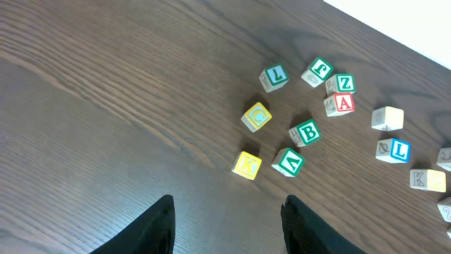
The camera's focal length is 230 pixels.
**Give me the width of the green-faced cube located at 315,75, please. (in cm)**
3 cm

**Judging by the image, how wide do you think the yellow cube located at 248,162 is in cm?**
3 cm

**Depth to the pale cube located at 387,117, please. (in cm)**
35 cm

